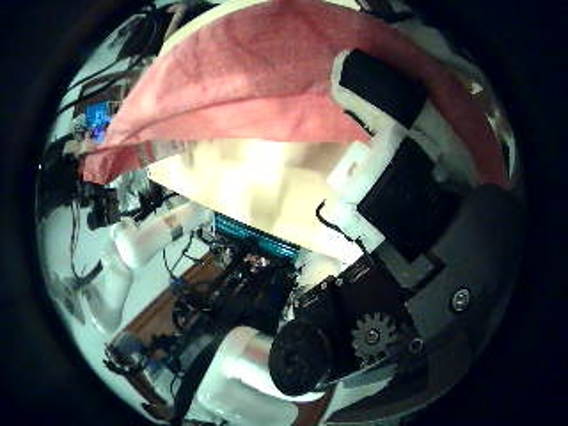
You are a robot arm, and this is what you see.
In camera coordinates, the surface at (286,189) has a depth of 10.4 inches.
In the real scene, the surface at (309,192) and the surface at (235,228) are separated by 11.8 inches, point to point.
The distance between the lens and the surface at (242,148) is 10.3 inches.
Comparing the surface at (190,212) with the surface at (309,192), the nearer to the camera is the surface at (309,192).
